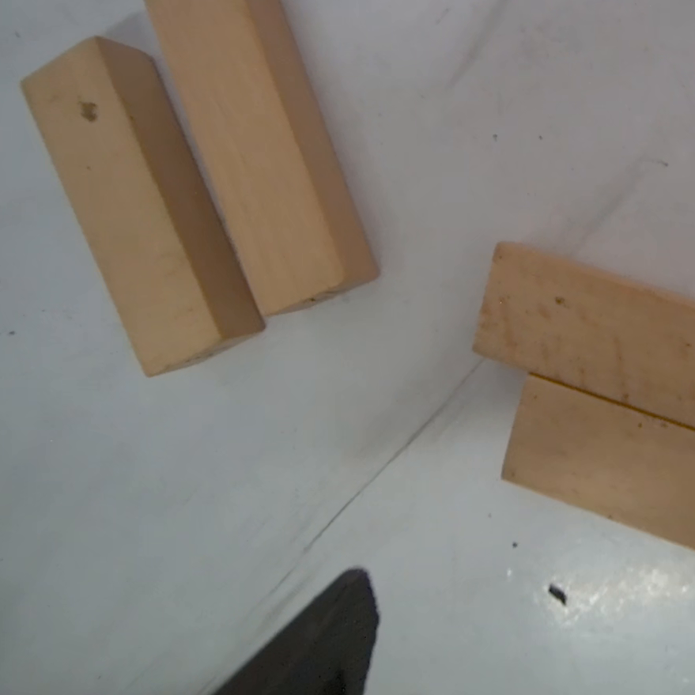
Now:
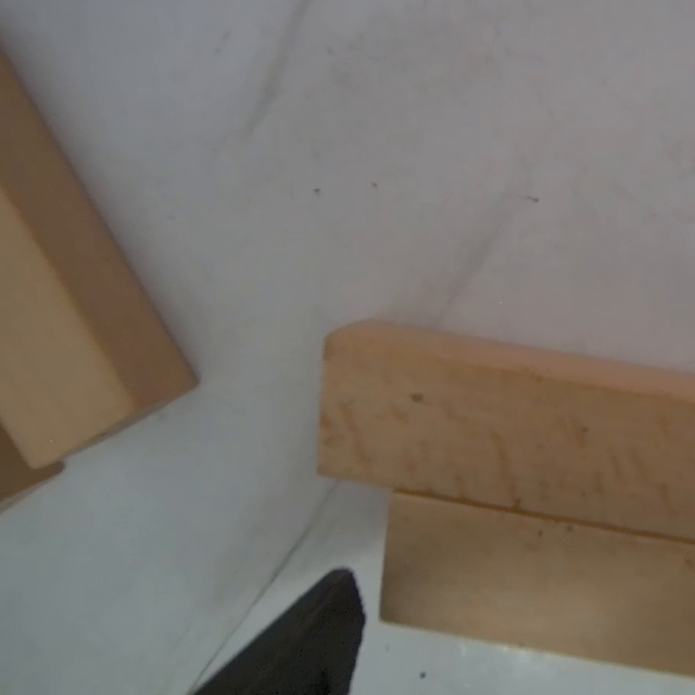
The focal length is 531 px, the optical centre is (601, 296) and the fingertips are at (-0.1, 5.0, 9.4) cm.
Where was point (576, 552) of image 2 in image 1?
[667, 445]
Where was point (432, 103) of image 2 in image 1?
[595, 79]
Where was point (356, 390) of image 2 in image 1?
[513, 288]
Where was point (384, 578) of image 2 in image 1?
[510, 443]
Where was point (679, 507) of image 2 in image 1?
out of view
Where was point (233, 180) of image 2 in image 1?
[432, 121]
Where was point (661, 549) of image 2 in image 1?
out of view
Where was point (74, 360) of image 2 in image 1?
[308, 237]
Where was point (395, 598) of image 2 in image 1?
[516, 461]
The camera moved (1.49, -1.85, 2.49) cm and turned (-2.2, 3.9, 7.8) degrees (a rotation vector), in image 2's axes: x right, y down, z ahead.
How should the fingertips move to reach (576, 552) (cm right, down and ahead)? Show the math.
Same point in image 1: (667, 445)
Lens distortion: small
Without the rotation = (667, 445) rotated by (2.2, -3.9, -7.8) degrees = (648, 415)
Parallax in y = 415 - 552 = -137 px
Pixels from centre = 415 - 296 = 119 px
Depth = (focal length * move down - pixels from centre * move ahead) / parallax = (531 * (-1.85) - 119 * 2.49) / (-137) = (-982.35 - 296.31) / (-137) = -1278.66 / (-137) = 9.3 cm
Right of the camera: about -0.4 cm
Down from the camera: about 4.2 cm
From the fingertips = (right, down, depth) - fingertips = (-0.4, 4.2, 9.3) - (-0.1, 5.0, 9.4) = (-0.3, -0.8, -0.1) cm
Between the fingers? yes
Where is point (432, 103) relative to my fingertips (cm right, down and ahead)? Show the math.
Same point in image 1: (595, 79)
Lens distortion: small
Without the rotation = (595, 79) rotated by (2.2, -3.9, -7.8) degrees = (527, 59)
Parallax in x = 527 - 432 = 95 px
Pixels from centre = 527 - 601 = -74 px
Depth = (focal length * move right - pixels from centre * move ahead) / parallax = (531 * 1.49 - (-74) * 2.49) / 95 = (791.19 - (-184.26)) / 95 = 975.45 / 95 = 10.3 cm
Right of the camera: about -3.3 cm
Down from the camera: about -3.5 cm
From the fingertips = (right, down, depth) - fingertips = (-3.3, -3.5, 10.3) - (-0.1, 5.0, 9.4) = (-3.2, -8.5, 0.9) cm
Between the fingers? no
